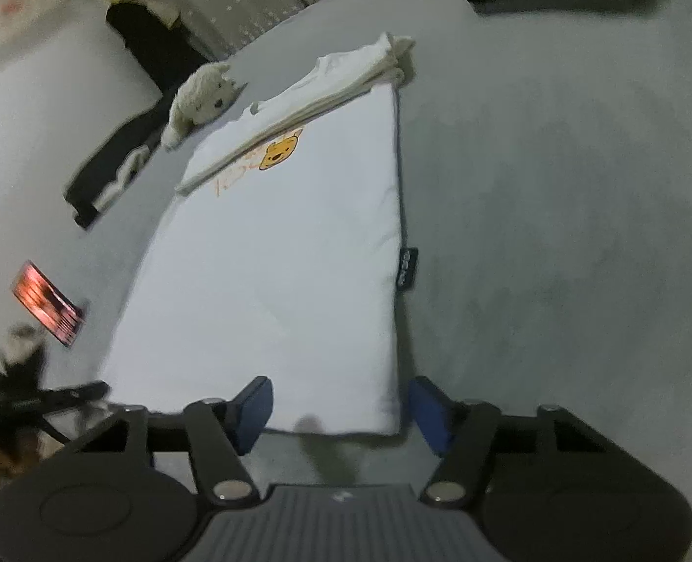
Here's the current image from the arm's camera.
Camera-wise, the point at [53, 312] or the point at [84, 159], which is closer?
point at [53, 312]

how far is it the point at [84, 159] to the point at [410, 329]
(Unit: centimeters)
238.2

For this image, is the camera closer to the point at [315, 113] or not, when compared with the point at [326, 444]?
No

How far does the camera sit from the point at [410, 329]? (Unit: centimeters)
16.7

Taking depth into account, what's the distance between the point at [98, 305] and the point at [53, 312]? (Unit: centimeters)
11.9

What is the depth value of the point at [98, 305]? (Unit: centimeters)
47.9

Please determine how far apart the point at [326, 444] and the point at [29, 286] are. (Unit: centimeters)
62.7

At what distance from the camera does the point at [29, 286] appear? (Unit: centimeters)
45.8

